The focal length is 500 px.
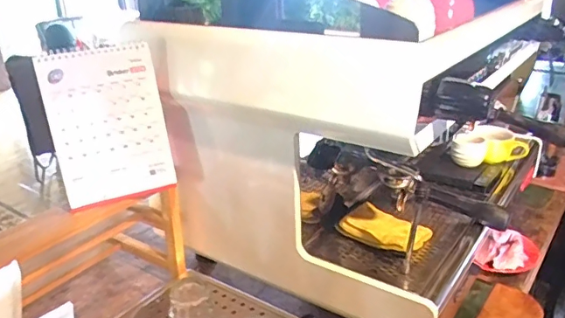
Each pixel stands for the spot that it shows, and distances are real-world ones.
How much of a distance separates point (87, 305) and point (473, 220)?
634 mm

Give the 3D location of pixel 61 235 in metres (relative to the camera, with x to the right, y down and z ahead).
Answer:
(-0.295, 0.102, 0.661)

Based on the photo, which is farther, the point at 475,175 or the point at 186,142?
the point at 475,175

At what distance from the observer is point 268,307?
2.429 feet

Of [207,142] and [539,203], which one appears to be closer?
[207,142]

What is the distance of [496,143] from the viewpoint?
963 millimetres

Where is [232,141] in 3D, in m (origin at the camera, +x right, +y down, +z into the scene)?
(-0.072, -0.024, 0.705)

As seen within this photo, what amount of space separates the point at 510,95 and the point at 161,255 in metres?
0.749

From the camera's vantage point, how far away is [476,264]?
2.903 feet

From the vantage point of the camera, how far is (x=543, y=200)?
111.2 centimetres

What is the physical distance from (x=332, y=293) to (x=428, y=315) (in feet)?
0.436

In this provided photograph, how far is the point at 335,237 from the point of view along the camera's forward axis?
2.476ft

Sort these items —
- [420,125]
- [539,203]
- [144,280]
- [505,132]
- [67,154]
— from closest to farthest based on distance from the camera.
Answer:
[420,125] < [67,154] < [144,280] < [505,132] < [539,203]

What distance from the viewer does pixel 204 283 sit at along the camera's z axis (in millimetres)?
805

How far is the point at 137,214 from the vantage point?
832 millimetres

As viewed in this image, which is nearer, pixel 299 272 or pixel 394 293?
pixel 394 293

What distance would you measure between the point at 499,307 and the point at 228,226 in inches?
17.91

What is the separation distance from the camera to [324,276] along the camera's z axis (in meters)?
0.683

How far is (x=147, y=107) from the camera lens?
27.34 inches

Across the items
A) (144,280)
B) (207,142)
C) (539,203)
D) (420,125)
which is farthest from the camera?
(539,203)

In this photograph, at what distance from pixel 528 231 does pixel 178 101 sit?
0.757 m

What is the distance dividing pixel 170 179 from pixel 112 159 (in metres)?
0.087

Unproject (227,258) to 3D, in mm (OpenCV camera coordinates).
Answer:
(-87, 158, 790)
